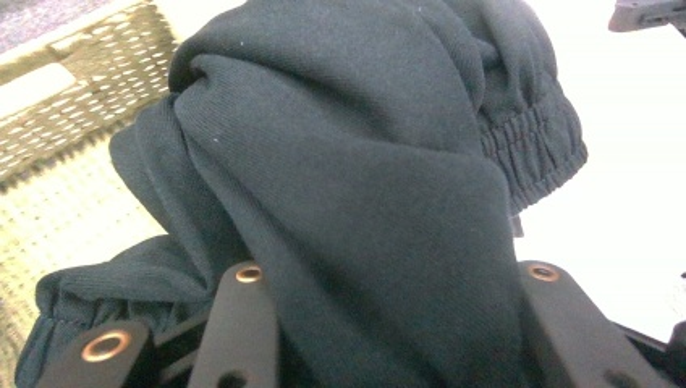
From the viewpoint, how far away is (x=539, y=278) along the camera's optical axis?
72 mm

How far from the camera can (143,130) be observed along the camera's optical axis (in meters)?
0.090

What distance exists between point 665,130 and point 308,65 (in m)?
0.546

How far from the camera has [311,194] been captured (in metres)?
0.069

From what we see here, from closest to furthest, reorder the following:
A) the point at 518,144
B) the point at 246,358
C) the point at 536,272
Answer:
the point at 246,358 → the point at 536,272 → the point at 518,144

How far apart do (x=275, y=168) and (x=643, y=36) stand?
1.961ft

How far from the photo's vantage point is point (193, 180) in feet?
0.288

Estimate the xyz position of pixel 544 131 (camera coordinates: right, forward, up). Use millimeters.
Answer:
(92, 158, 28)

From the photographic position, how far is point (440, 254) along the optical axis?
0.065 meters

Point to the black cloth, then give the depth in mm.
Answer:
[364, 162], 69 mm

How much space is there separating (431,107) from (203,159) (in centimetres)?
5.4

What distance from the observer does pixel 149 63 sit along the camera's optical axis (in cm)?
29.9

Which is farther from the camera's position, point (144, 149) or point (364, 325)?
point (144, 149)

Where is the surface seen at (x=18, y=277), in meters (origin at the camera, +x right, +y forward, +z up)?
(-0.279, 0.300, -0.073)

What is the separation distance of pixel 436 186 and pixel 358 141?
1.8cm

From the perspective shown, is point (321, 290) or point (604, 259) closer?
point (321, 290)

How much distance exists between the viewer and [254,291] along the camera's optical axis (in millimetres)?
70

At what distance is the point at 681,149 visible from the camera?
0.431 metres
